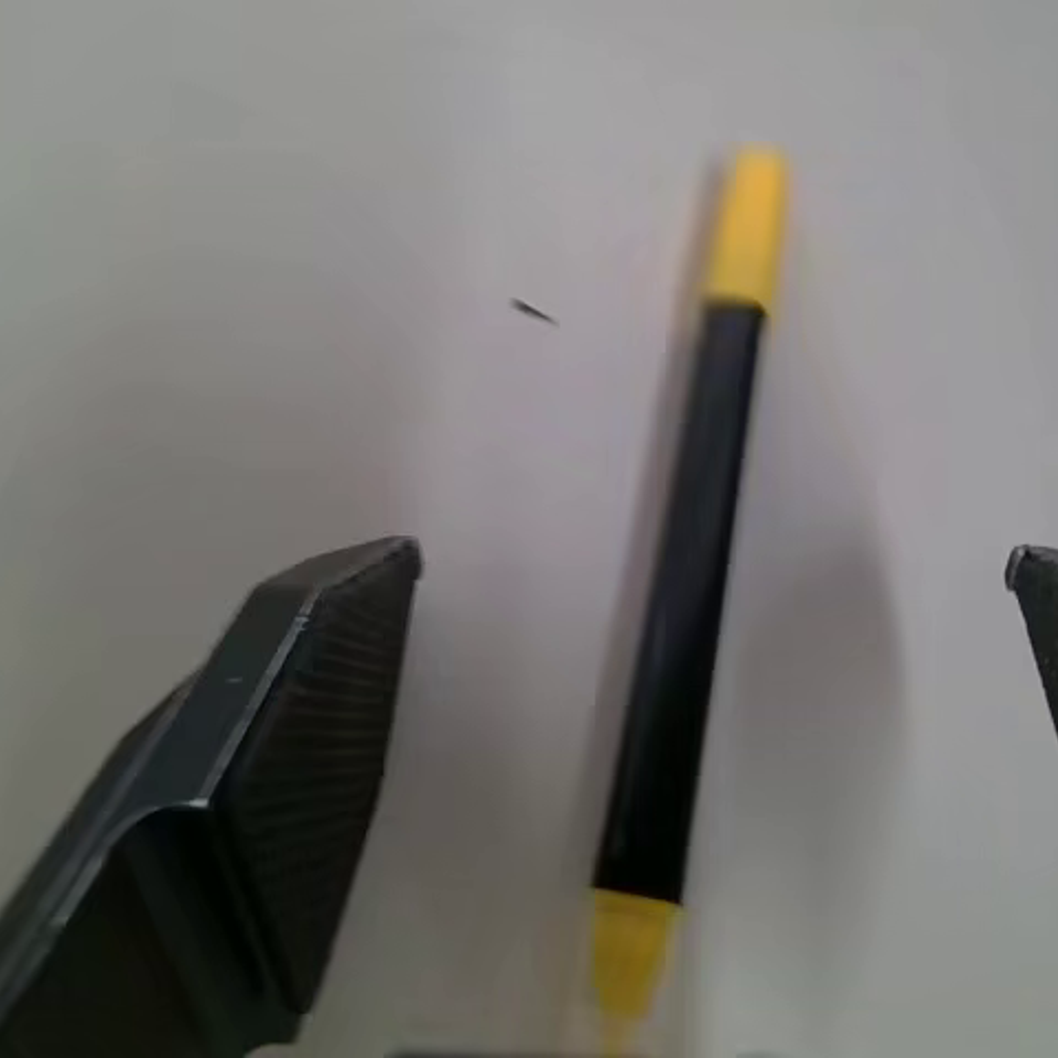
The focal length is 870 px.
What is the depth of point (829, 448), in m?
0.133
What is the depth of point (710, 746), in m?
0.113
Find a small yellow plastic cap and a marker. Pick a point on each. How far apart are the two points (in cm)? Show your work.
Small yellow plastic cap: pixel (750, 232), depth ≈ 13.3 cm
Marker: pixel (642, 865), depth ≈ 10.2 cm
Gap in the image plane ≈ 8.7 cm
Depth gap = 13.3 - 10.2 = 3.1 cm
Total distance = sqrt(gap in the image plane^2 + depth gap^2) = sqrt(8.7^2 + 3.1^2) = 9.2 cm
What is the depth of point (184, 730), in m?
0.062
